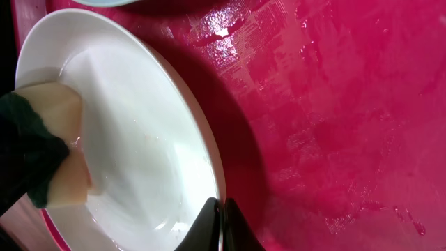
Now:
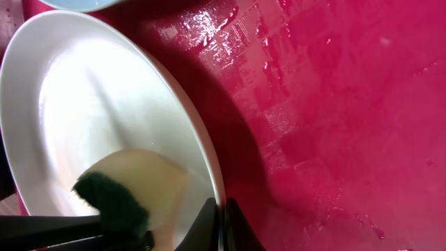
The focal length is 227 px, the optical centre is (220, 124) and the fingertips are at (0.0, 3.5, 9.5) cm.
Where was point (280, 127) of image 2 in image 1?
[315, 114]
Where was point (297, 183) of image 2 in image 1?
[329, 173]
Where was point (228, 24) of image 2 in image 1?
[265, 3]
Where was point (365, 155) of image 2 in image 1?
[410, 145]
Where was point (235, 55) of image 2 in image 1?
[271, 37]
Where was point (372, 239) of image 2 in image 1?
[410, 235]
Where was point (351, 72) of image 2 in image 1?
[401, 54]
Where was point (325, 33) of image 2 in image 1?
[375, 12]
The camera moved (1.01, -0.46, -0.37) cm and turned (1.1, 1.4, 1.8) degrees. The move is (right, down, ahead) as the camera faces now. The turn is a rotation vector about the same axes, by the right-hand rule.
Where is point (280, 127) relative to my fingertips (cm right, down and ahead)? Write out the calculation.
In image 1: (315, 114)
Lens distortion: small
Without the rotation = (315, 114) rotated by (-1.1, -1.4, -1.8) degrees = (308, 116)
Shift in x = 308 − 280 = 28 px
Pixels from centre = 308 − 220 = 88 px
Depth = (focal length × move right − pixels from centre × move ahead) / shift = (227 × 1.01 − 88 × (-0.37)) / 28 = (229.27 − (-32.56)) / 28 = 261.83 / 28 = 9.4 cm
Right of the camera = (x − centre x) × depth / focal length = (280 − 220) × 9.4 / 227 = 2.5 cm
Down from the camera = (y − centre y) × depth / focal length = (127 − 124) × 9.4 / 227 = 0.1 cm
Offset = (right, down, depth) − fingertips = (2.5, 0.1, 9.4) − (0.0, 3.5, 9.5) = (2.5, -3.4, -0.1) cm
Between the fingers? no
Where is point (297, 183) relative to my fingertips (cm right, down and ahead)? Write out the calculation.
In image 1: (329, 173)
Lens distortion: small
Without the rotation = (329, 173) rotated by (-1.1, -1.4, -1.8) degrees = (324, 174)
Shift in x = 324 − 297 = 27 px
Pixels from centre = 324 − 220 = 104 px
Depth = (focal length × move right − pixels from centre × move ahead) / shift = (227 × 1.01 − 104 × (-0.37)) / 27 = (229.27 − (-38.48)) / 27 = 267.75 / 27 = 9.9 cm
Right of the camera = (x − centre x) × depth / focal length = (297 − 220) × 9.9 / 227 = 3.4 cm
Down from the camera = (y − centre y) × depth / focal length = (183 − 124) × 9.9 / 227 = 2.6 cm
Offset = (right, down, depth) − fingertips = (3.4, 2.6, 9.9) − (0.0, 3.5, 9.5) = (3.4, -0.9, 0.4) cm
Between the fingers? maybe
